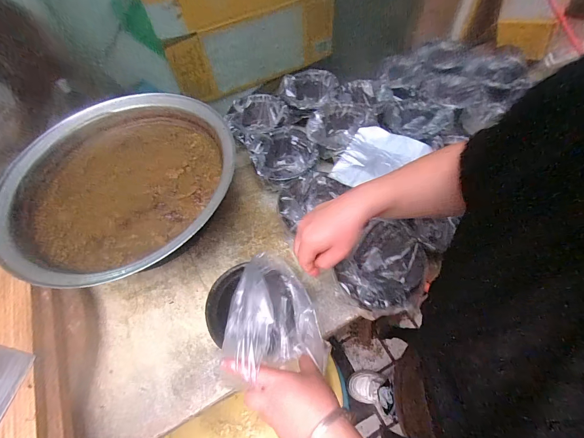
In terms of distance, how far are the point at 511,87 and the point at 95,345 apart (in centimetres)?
118.4

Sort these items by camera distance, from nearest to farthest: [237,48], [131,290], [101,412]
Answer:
[101,412] < [131,290] < [237,48]

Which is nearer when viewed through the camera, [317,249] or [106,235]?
[317,249]

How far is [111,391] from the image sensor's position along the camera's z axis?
52.3 centimetres

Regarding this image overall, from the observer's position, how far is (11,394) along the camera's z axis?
461mm

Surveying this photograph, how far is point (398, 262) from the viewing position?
53.5cm

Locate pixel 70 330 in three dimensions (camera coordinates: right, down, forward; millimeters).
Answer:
(-415, 209, 542)

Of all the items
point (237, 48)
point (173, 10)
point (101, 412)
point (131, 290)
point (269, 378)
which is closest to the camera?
point (269, 378)

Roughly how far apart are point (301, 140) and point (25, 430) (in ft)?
2.302

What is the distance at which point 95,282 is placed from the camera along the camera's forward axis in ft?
1.411

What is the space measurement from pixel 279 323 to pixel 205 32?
884 mm

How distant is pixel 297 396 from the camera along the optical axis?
12.71 inches

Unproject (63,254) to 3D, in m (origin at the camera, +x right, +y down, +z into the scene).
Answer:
(-0.414, 0.064, 0.524)

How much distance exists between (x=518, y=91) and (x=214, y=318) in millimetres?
960

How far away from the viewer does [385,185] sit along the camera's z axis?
1.210 feet

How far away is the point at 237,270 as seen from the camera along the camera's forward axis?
525 millimetres

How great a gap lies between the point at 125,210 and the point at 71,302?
20.7 cm

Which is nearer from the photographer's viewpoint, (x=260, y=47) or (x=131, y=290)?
(x=131, y=290)

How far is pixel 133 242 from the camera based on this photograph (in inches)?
20.90

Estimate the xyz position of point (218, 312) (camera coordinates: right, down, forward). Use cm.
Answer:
(-12.4, 15.7, 49.0)

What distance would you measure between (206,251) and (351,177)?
358 millimetres

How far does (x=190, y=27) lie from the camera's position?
839mm
